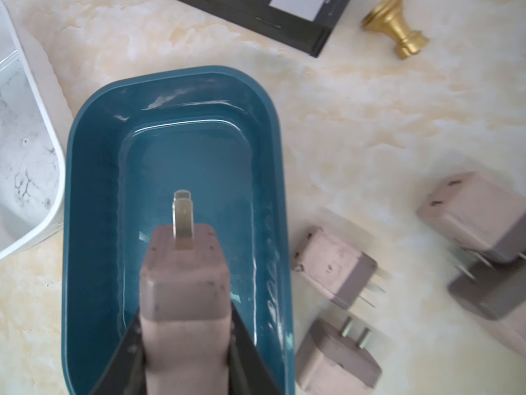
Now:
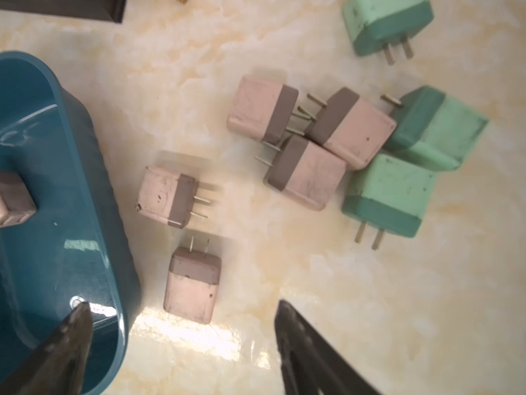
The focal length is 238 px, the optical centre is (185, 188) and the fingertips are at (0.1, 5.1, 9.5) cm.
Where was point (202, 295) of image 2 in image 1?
[353, 392]
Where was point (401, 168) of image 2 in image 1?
out of view
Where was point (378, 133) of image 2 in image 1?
out of view
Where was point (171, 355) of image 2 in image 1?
out of view
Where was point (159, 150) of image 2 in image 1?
[323, 207]
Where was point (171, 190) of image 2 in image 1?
[347, 266]
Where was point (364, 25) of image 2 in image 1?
out of view
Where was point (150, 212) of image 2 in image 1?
[313, 279]
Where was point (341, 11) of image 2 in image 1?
out of view
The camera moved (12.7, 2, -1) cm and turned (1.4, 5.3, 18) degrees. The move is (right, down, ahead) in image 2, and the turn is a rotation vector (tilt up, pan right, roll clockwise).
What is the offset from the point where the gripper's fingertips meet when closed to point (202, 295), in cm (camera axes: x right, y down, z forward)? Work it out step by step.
Match in image 1: (353, 392)
Lens distortion: small
Without the rotation = (353, 392) rotated by (-1.4, -5.3, -18) degrees = (376, 332)
Shift in x = 376 - 202 = 174 px
Pixels from centre = 376 - 185 = 191 px
Depth = (focal length * move right - pixels from centre * move ahead) / shift = (238 * 12.7 - 191 * (-1)) / 174 = (3022.6 - (-191)) / 174 = 3213.6 / 174 = 18.5 cm
Right of the camera ~ 1.3 cm
Down from the camera ~ 7.7 cm
From the fingertips = (right, down, depth) - fingertips = (1.3, 7.7, 18.5) - (0.1, 5.1, 9.5) = (1.2, 2.6, 9.0) cm
Is that point where the fingertips would close? no
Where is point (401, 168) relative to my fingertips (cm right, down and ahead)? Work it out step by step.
Match in image 1: out of view, so can't triangulate
Depth by eye ~ 16.9 cm
Right of the camera = (x - centre x) * depth / focal length = (401 - 185) * 16.9 / 238 = 15.3 cm
Down from the camera = (y - centre y) * depth / focal length = (168 - 188) * 16.9 / 238 = -1.4 cm
From the fingertips = (right, down, depth) - fingertips = (15.3, -1.4, 16.9) - (0.1, 5.1, 9.5) = (15.2, -6.5, 7.4) cm
Is that point where the fingertips would close? no
